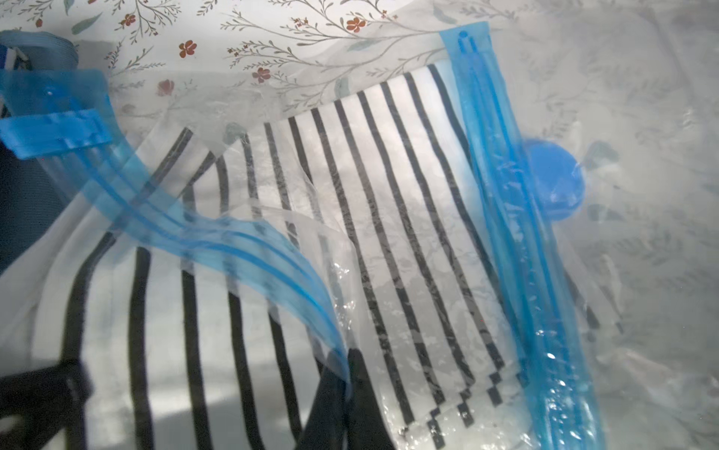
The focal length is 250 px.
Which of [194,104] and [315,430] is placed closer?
[315,430]

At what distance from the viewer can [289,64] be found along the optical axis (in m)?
0.216

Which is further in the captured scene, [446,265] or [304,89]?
[304,89]

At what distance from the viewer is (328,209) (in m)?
0.152

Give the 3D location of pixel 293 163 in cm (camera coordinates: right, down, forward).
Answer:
(-3.7, -3.6, 16.8)

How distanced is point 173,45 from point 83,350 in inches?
9.69

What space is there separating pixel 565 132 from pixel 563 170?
0.036 m

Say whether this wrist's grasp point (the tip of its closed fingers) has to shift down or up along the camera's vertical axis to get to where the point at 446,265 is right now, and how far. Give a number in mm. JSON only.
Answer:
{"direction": "up", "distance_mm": 28}

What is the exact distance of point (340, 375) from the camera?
0.080 m

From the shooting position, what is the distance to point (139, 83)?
216 millimetres

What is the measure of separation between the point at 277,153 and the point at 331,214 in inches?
2.32

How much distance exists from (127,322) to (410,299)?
0.409 ft

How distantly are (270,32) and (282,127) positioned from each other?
0.105m

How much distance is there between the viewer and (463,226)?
0.481 ft

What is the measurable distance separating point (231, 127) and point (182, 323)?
0.141m

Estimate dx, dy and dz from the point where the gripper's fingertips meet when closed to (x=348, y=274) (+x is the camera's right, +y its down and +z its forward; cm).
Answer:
(-0.1, -2.5, 3.7)

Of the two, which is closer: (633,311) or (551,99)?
(633,311)

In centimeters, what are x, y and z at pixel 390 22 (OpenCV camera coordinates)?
(3.7, -16.6, 22.6)

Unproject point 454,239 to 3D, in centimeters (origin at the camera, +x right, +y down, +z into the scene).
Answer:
(6.0, 1.0, 14.4)

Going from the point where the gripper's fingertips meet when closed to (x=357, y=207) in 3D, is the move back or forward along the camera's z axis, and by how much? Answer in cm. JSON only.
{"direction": "forward", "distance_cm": 5.6}

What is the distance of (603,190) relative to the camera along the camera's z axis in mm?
174

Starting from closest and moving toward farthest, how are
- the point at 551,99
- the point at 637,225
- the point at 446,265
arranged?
the point at 446,265 → the point at 637,225 → the point at 551,99

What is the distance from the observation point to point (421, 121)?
174 mm

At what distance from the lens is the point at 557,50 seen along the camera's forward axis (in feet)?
0.689

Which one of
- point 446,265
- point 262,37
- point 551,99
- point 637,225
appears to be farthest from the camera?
point 262,37

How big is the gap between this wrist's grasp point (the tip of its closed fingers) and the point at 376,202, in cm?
8.5

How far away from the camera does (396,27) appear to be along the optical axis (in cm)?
22.3
